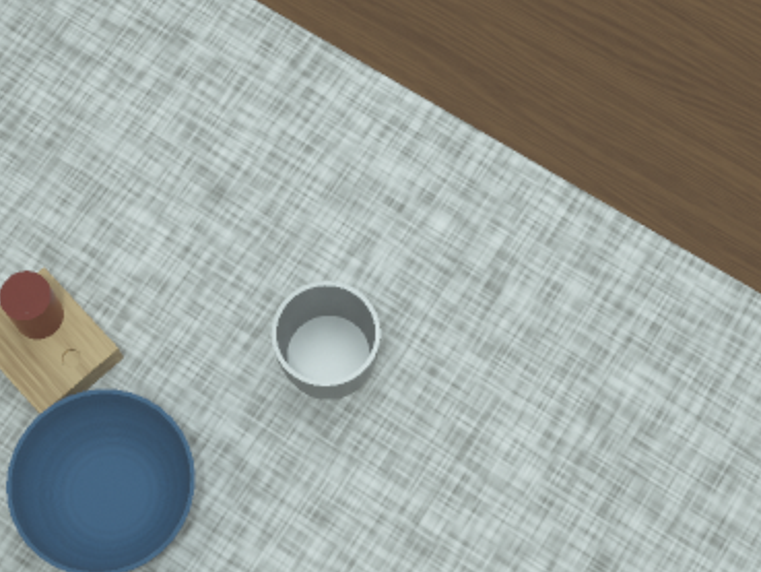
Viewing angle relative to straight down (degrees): 18
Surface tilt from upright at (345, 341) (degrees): 90
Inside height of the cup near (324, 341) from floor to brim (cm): 5.6
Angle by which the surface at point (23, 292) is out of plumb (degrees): 90
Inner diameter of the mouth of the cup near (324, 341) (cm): 6.5
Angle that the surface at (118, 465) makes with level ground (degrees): 1
